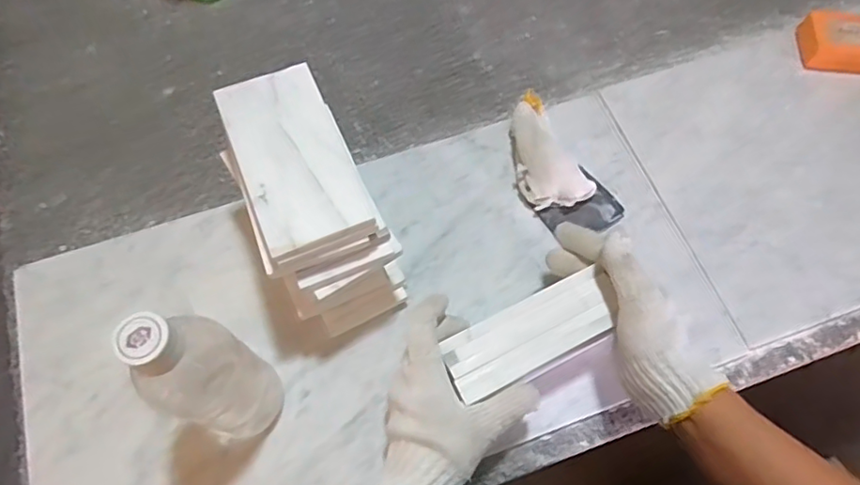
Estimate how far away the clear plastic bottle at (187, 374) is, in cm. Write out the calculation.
Endpoints: (113, 333), (283, 405)
Physical span ~ 12.8 cm
Apparent span = sqrt((283 - 113)**2 + (405 - 333)**2) = 185 px
Focal length ~ 570 px
Depth = focal length * physical span / apparent span = 570 * 12.8 / 185 = 39.4 cm
